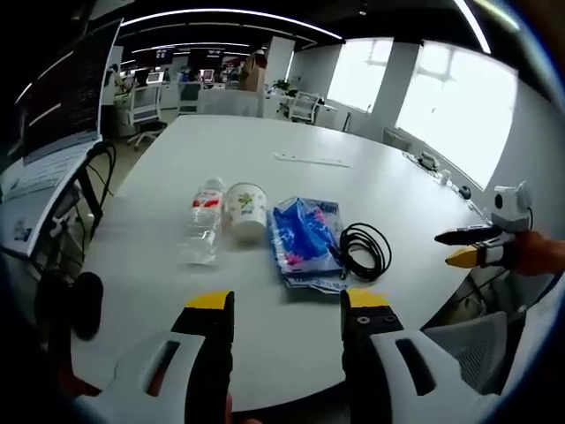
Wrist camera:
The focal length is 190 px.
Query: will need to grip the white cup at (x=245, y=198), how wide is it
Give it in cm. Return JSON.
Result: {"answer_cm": 6.0}
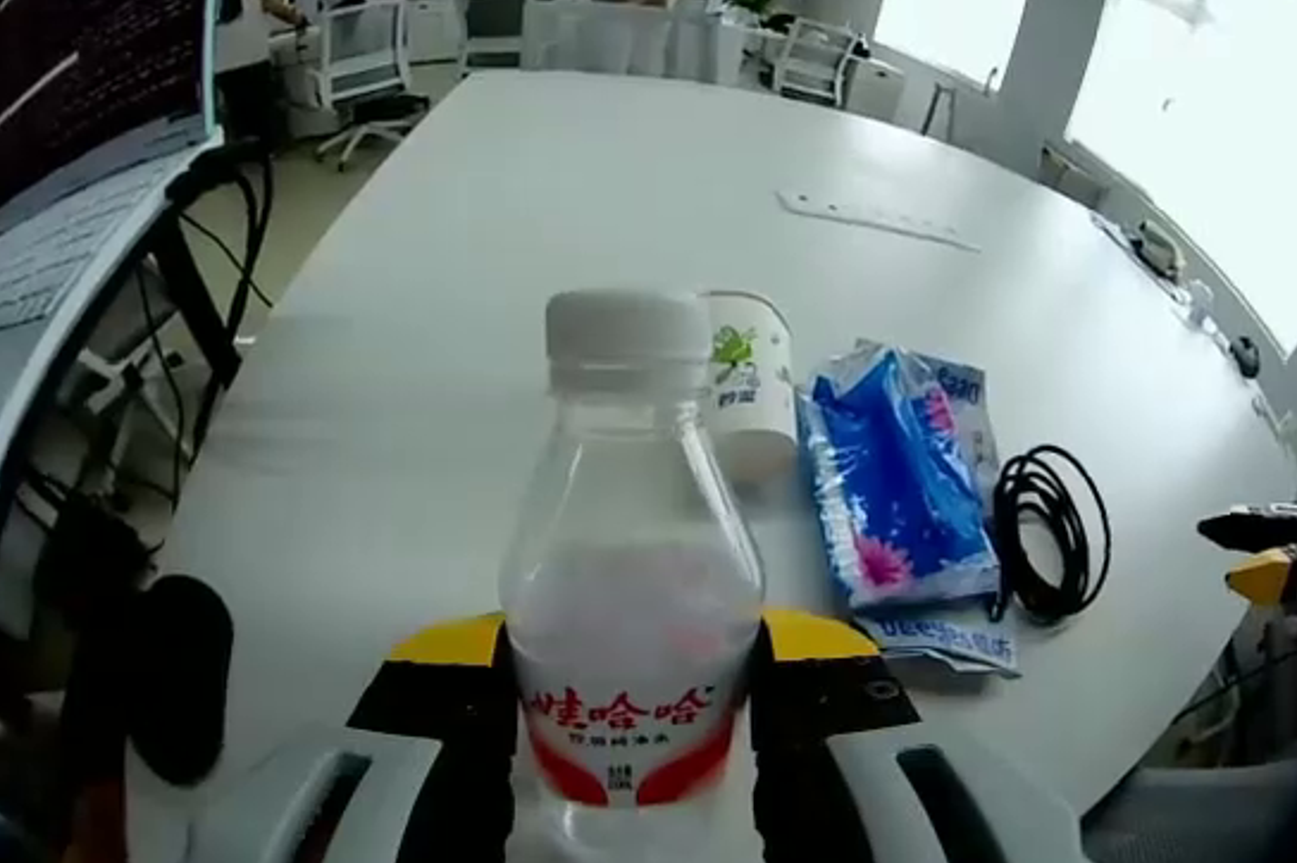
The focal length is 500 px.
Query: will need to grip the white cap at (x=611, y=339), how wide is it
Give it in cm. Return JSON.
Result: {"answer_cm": 1.7}
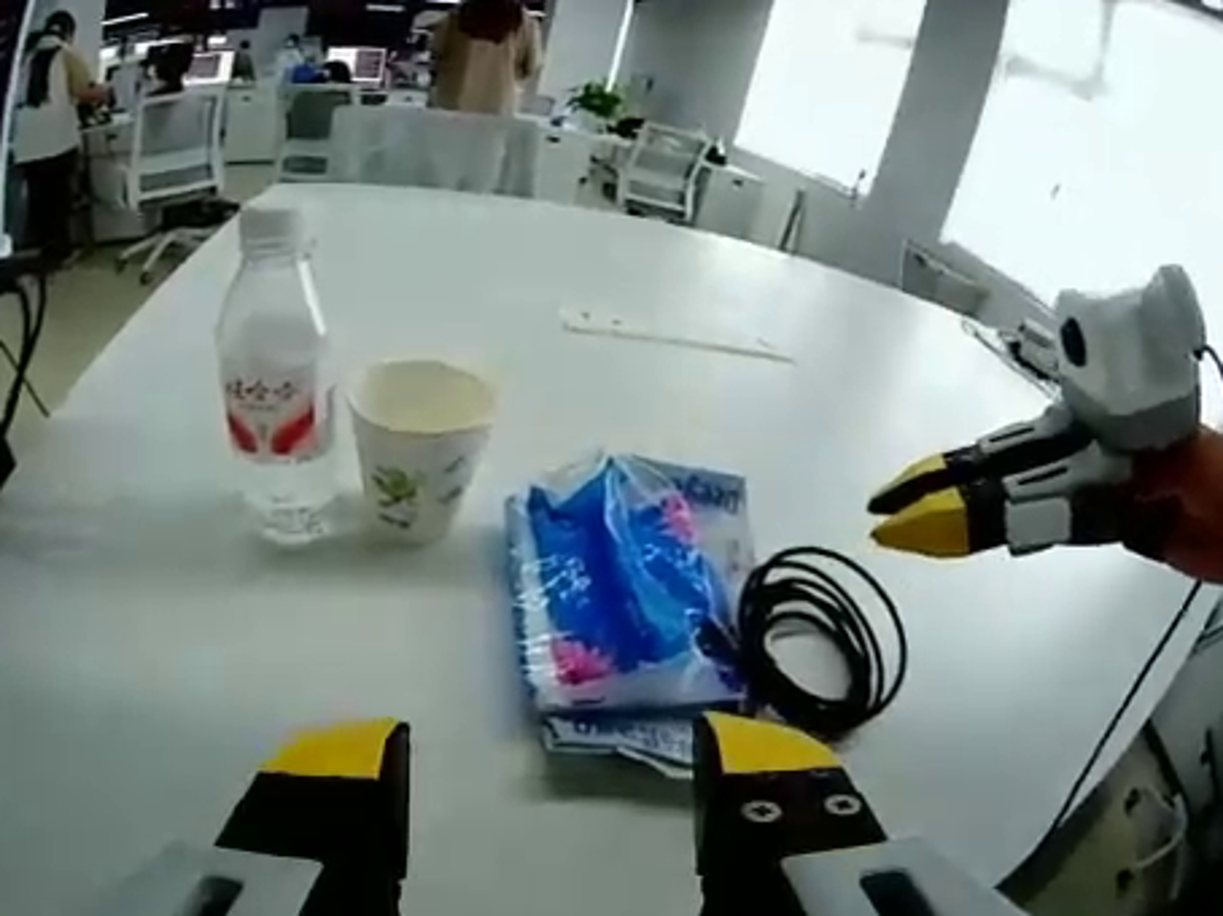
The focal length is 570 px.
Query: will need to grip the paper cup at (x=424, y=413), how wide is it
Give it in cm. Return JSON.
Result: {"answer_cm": 5.9}
